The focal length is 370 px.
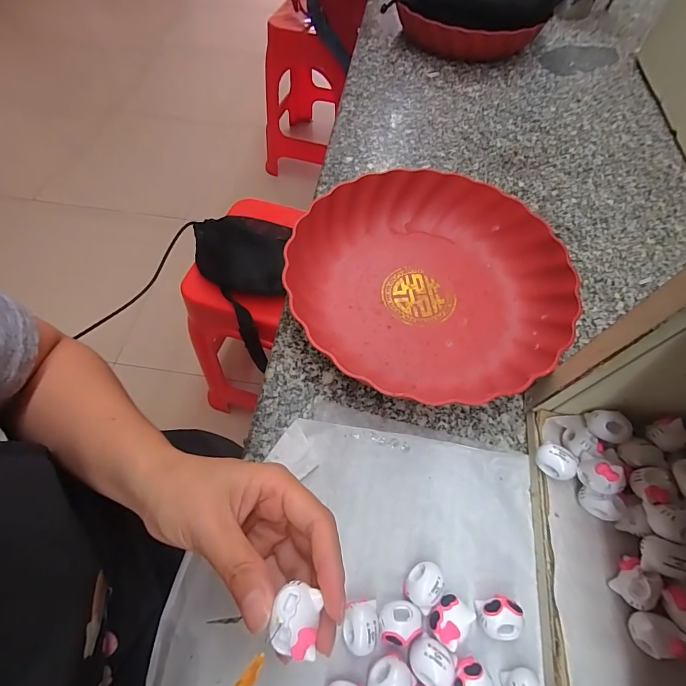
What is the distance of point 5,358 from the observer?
233 millimetres

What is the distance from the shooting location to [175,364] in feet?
3.80

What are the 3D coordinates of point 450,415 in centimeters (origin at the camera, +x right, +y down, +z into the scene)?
(8.7, 5.9, 30.2)

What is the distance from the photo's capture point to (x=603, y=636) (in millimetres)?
220

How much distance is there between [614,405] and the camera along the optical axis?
0.25 m

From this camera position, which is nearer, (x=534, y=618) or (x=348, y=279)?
(x=534, y=618)

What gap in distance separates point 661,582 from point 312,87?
2.03 m

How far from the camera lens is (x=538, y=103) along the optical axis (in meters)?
0.54

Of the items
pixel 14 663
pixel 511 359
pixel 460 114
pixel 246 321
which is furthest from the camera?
pixel 246 321

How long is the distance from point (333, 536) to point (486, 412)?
0.18 metres

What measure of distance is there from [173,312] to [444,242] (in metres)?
1.00

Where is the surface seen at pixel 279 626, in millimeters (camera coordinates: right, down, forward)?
(-26, 115, 151)

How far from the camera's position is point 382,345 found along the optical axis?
1.085ft

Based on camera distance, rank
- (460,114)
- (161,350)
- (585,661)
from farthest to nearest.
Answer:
(161,350) → (460,114) → (585,661)

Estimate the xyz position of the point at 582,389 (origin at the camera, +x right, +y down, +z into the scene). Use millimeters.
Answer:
(157, 30, 245)

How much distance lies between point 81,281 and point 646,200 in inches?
63.30

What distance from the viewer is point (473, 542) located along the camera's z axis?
254 millimetres

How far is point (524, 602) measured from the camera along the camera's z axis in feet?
0.78

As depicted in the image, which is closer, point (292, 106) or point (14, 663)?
point (14, 663)

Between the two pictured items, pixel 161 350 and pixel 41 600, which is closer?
pixel 41 600

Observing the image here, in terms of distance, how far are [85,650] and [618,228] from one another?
1.896 ft

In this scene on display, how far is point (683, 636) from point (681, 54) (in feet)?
2.42

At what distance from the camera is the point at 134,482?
0.664ft
